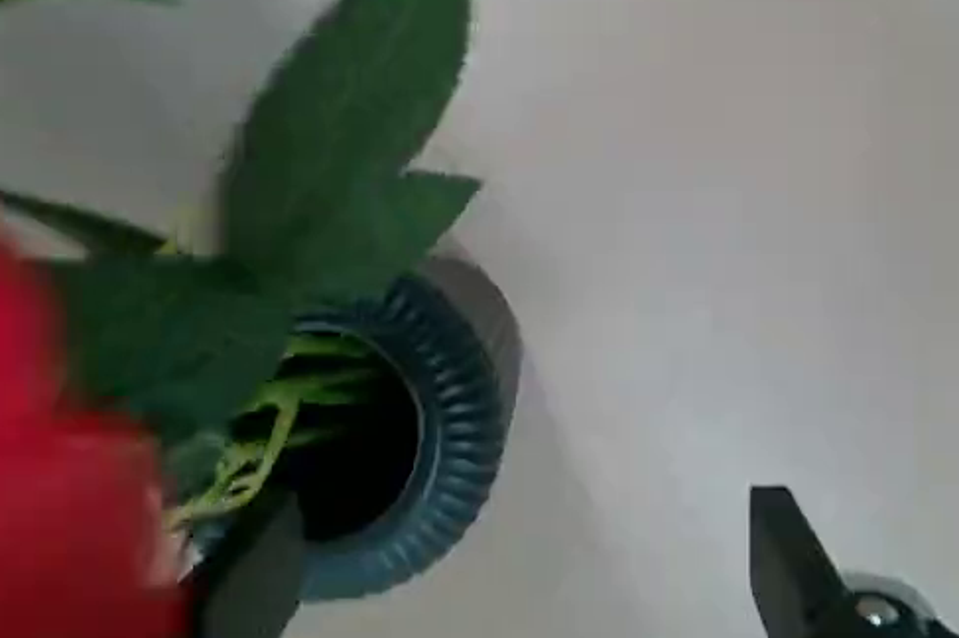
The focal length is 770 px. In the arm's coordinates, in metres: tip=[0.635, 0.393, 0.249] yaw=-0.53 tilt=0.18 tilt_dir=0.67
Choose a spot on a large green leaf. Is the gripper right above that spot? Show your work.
Large green leaf: at (174, 339)
Spot straight below the gripper: (529, 355)
Error right in the image ≈ -0.071 m
Error up in the image ≈ 0.032 m
Image right, in the arm's axes = (cos(yaw), sin(yaw)) = (cos(-0.53), sin(-0.53)) = (0.863, -0.506)
Image up, in the arm's axes = (-sin(yaw), cos(yaw)) = (0.506, 0.863)
Move = error right * image right + error up * image up = -0.071 * (0.863, -0.506) + 0.032 * (0.506, 0.863) = (-0.045, 0.064) m
Target = tip + move = (0.635, 0.393) + (-0.045, 0.064) = (0.590, 0.457) m
Length of the move = sqrt((-0.045)^2 + 0.064^2) = 0.078 m
Lined up (within 0.02 m)? 0.078 >= 0.02, so no
